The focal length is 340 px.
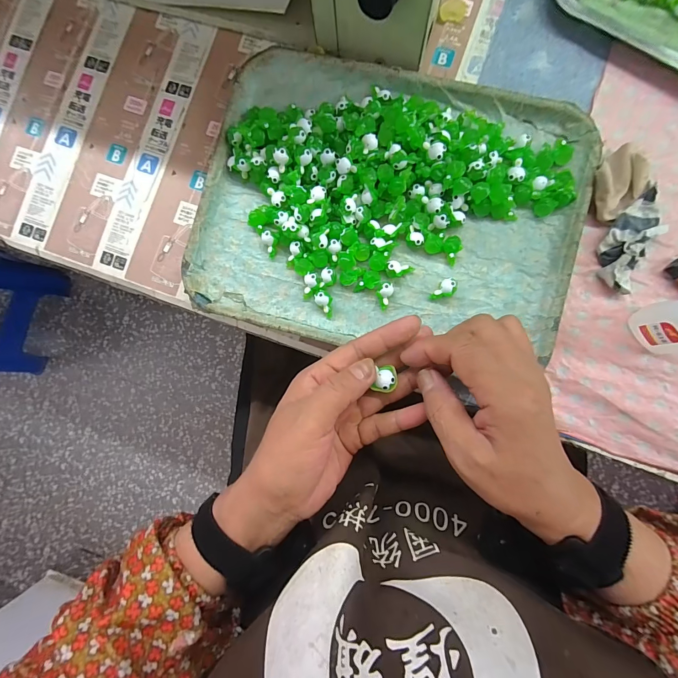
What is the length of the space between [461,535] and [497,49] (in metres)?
0.45

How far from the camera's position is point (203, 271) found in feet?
1.09

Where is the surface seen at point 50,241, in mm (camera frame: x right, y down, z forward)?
(-308, -104, 361)

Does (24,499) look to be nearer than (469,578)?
No

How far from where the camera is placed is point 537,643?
183 millimetres

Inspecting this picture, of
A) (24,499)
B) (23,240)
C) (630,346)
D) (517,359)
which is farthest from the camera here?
(24,499)

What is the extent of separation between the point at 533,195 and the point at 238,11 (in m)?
0.34

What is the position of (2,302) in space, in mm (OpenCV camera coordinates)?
(-1213, -133, 1222)

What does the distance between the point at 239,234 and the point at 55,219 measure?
20.9 centimetres

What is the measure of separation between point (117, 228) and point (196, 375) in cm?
83.7

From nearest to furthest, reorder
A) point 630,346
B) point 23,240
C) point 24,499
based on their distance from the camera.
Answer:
point 630,346, point 23,240, point 24,499

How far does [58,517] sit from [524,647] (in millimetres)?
1505

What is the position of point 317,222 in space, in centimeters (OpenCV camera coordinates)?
(-2.0, -10.7, 31.1)

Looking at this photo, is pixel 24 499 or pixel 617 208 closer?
pixel 617 208

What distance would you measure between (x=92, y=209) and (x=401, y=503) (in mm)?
420

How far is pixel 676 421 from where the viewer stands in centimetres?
30.0

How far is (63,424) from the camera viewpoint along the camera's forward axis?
1.17 meters

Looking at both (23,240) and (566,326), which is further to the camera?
(23,240)

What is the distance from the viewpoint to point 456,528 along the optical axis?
0.28m

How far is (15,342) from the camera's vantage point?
1.10 m

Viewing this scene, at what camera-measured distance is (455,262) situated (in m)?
0.32

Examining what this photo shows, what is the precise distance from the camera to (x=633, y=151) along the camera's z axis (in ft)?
0.99

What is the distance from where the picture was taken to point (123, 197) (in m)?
0.35
